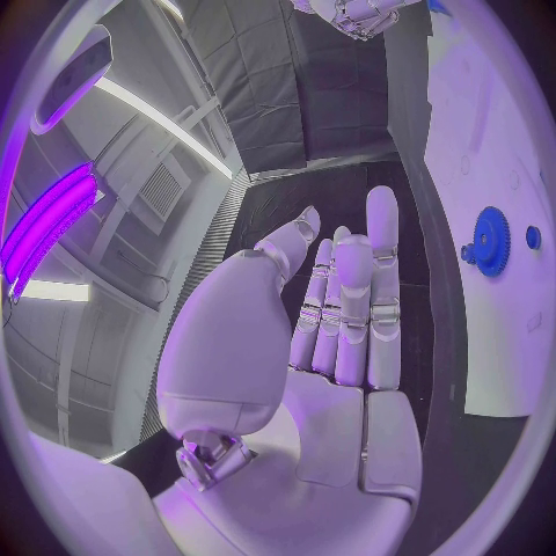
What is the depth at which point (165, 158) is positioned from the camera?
4.346ft

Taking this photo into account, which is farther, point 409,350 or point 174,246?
point 174,246

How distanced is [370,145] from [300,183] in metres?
0.60

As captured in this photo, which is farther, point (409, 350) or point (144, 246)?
point (144, 246)

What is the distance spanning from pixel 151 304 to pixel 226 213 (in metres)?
1.20

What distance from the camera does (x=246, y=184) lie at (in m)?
1.58

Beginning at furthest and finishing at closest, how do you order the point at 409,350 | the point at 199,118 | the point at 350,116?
1. the point at 199,118
2. the point at 350,116
3. the point at 409,350

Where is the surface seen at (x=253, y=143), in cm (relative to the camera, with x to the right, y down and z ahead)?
(-21.3, -83.6, 102.2)

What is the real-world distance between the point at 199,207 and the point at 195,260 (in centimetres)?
67.2

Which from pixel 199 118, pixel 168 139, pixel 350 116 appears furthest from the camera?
pixel 199 118

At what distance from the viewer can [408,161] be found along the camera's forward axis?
1.013ft

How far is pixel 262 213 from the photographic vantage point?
4.105ft

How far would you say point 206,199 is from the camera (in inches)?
74.36

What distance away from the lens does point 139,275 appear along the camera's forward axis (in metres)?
1.38

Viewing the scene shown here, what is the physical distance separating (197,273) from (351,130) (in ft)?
5.44

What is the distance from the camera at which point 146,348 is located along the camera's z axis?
1267 mm

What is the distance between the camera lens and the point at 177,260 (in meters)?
1.64

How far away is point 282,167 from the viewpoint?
1164 millimetres

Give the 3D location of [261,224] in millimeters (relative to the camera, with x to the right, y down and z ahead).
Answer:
(-157, -352, 1214)

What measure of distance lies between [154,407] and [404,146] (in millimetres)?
2055

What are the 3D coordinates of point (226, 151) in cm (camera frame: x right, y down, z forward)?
(-81.0, -152.7, 196.2)

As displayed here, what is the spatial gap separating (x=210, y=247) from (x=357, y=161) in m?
1.47

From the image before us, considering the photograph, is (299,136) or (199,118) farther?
(199,118)
